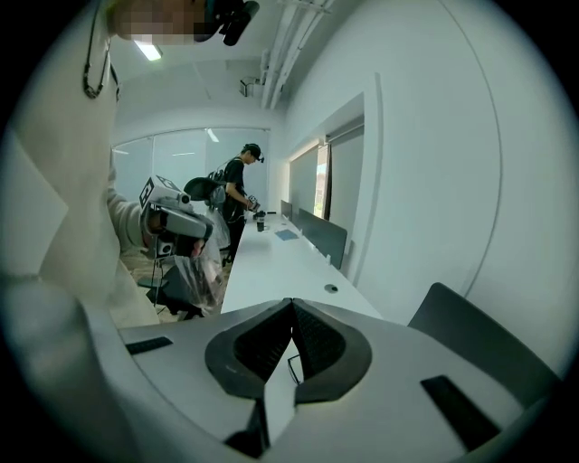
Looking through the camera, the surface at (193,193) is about 2.1 feet away.
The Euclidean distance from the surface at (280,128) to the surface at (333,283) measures 8.1 feet.
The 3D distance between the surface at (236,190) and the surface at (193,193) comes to 2.1 feet.
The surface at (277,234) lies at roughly 4.1 feet from the camera.
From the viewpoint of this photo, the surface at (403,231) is 1.4 feet away.
